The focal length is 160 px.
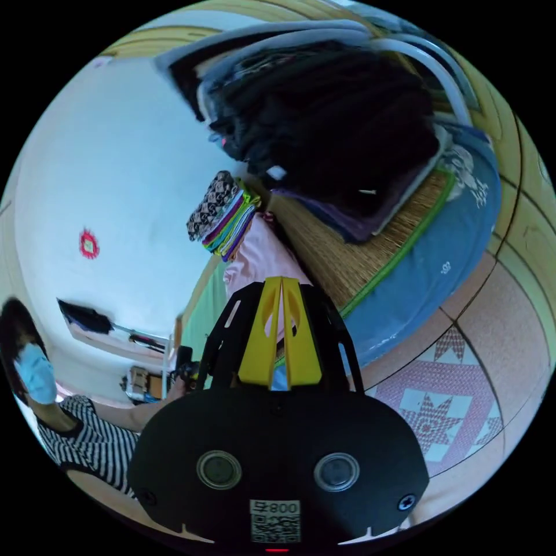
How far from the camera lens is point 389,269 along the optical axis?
29.6 centimetres

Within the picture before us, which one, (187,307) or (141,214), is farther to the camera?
(187,307)

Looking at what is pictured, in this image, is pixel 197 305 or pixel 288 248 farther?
pixel 197 305

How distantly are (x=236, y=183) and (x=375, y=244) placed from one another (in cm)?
80.0

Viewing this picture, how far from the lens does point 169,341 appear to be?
6.863 ft

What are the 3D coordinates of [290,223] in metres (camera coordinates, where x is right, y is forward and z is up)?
(0.038, 0.653, 0.249)

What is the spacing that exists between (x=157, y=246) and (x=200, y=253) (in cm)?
47.1

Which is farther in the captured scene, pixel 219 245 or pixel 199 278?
pixel 199 278

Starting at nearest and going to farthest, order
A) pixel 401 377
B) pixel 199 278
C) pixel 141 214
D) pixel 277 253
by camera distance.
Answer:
1. pixel 277 253
2. pixel 401 377
3. pixel 141 214
4. pixel 199 278

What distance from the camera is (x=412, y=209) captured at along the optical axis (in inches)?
10.74

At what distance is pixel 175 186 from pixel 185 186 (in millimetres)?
89

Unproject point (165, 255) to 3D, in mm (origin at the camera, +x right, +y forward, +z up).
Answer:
(-1209, 1436, 296)

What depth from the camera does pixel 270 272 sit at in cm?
49.7

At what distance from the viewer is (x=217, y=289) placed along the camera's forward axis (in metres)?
1.147

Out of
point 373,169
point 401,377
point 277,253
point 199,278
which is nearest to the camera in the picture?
point 373,169

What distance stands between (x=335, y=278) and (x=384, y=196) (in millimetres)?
225

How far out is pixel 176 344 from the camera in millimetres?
1759

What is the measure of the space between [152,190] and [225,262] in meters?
0.949

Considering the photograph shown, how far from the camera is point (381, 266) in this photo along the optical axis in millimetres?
313

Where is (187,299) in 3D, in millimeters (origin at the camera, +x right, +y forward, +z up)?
(-1225, 1917, -210)

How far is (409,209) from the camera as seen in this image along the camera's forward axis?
0.920ft

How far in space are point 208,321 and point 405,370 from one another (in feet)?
4.418

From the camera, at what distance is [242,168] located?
44.51 inches
